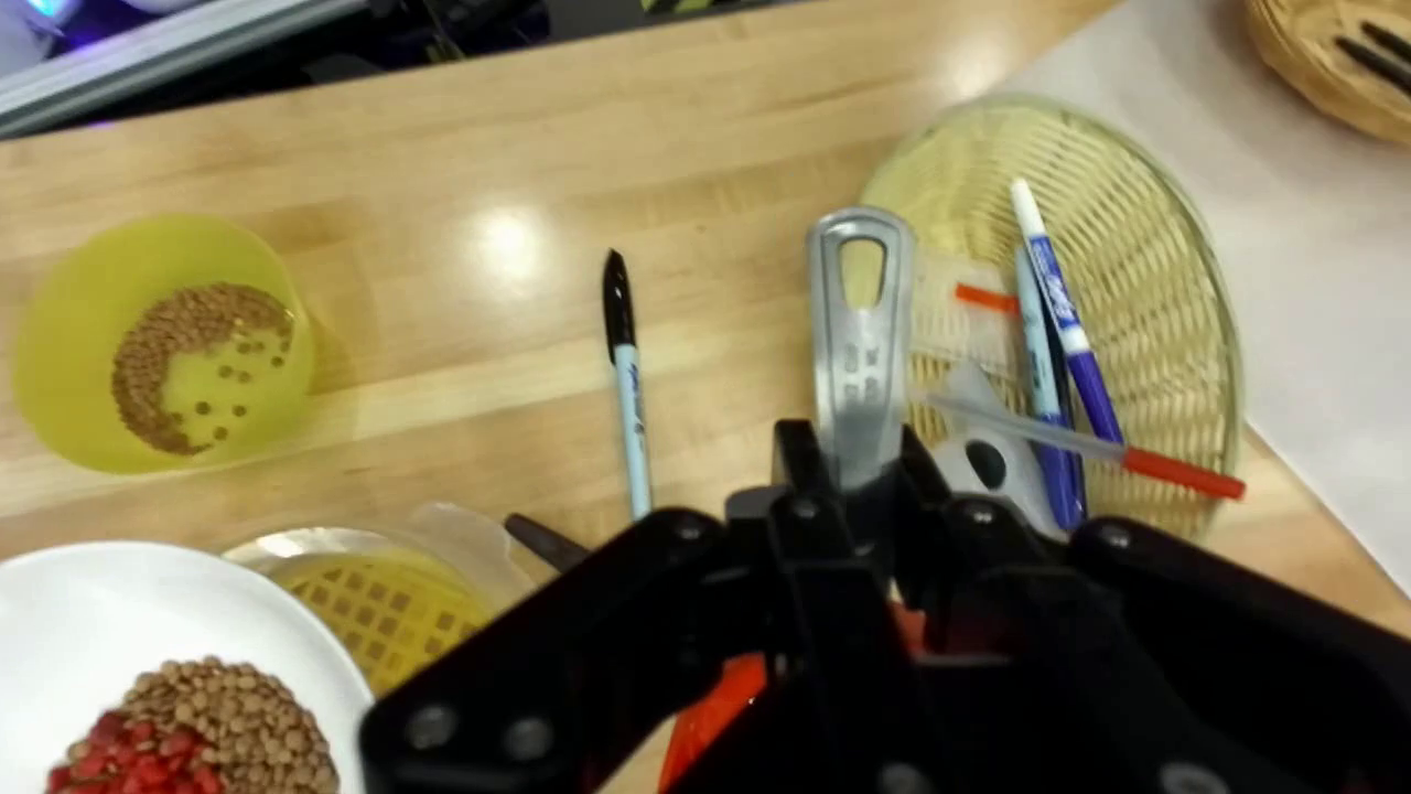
Measure the width of the grey metal handle at pixel [862, 353] from the image. (Unit: m) Answer in a sentence.
I'd put it at 0.018 m.
closer one? the grey metal handle at pixel [862, 353] / the marker at pixel [627, 387]
Tell me briefly.
The grey metal handle, it seems.
Next: overall length of the grey metal handle at pixel [862, 353]. (Unit: m) Answer in a sentence.
My estimate is 0.052 m.
Distance from the grey metal handle at pixel [862, 353] to the yellow-green bowl at pixel [248, 379], in m? Tell me briefly.
Looks like 0.336 m.
